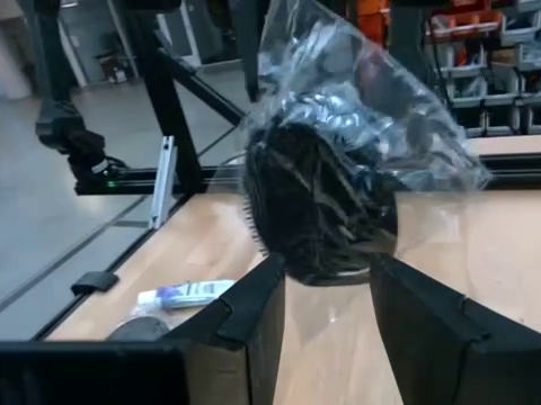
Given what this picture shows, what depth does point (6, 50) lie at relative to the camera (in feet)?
15.23

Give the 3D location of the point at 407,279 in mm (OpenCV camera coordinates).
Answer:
(32, 18, 82)

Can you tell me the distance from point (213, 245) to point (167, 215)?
13.8cm

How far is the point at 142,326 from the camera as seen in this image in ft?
1.20

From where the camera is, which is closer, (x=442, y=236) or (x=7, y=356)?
(x=7, y=356)

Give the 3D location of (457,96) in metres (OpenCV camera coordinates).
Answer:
(0.977, -0.557, 1.842)

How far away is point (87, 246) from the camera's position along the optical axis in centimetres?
232.1

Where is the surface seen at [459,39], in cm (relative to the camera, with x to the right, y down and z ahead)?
(94.3, -81.3, 175.4)

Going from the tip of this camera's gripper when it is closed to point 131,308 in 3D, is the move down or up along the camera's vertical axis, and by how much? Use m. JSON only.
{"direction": "down", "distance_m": 0.099}

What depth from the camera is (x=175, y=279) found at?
0.44 metres

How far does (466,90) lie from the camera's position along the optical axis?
1816mm

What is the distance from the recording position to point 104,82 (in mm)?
5007

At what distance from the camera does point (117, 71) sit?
5.00 m

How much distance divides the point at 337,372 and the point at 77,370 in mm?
288

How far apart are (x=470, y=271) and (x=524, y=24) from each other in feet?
5.98

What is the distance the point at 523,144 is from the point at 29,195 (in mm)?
3708

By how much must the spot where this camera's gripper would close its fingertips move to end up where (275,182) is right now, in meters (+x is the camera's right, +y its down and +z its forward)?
(-0.015, -0.026, 0.013)

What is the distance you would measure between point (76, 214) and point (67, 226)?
0.17 m

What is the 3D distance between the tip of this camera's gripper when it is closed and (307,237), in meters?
0.02

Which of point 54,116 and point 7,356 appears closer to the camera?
point 7,356

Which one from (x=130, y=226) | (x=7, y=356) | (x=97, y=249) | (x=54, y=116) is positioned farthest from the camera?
(x=130, y=226)

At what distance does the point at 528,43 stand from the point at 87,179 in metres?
1.91

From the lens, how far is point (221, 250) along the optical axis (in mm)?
475

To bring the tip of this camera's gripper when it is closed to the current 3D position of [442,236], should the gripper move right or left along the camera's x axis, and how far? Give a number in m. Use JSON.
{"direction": "right", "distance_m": 0.179}

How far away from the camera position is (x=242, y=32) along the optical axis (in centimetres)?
15.3

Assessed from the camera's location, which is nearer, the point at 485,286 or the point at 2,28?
the point at 485,286

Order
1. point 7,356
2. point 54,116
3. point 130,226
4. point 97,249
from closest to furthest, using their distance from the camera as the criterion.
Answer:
point 7,356
point 54,116
point 97,249
point 130,226
